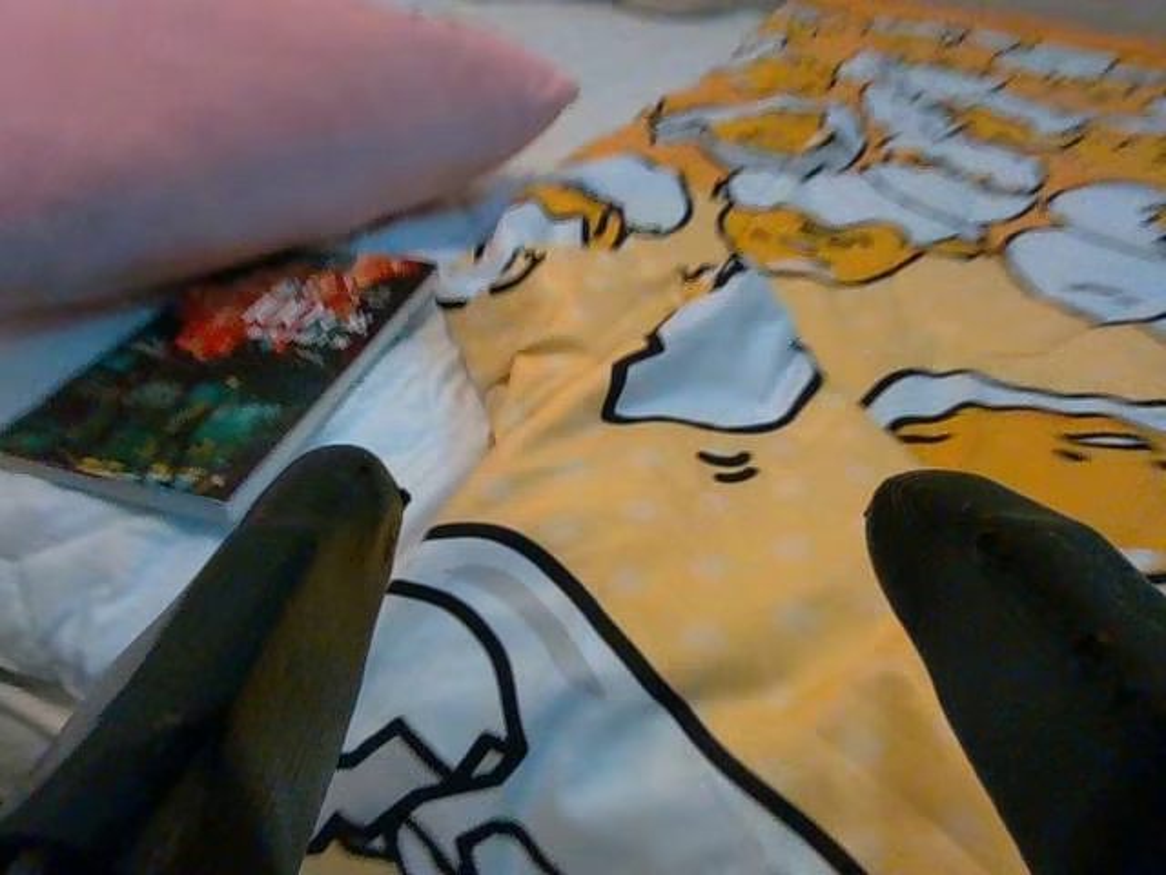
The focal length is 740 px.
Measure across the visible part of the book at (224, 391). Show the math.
True size ~ 19.7 cm
Edge pixels: (95, 493), (394, 259)
Size in the image = sqrt((394 - 95)**2 + (493 - 259)**2) = 380 px
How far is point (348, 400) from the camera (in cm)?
35.9
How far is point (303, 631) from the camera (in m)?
0.069
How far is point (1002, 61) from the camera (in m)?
0.906
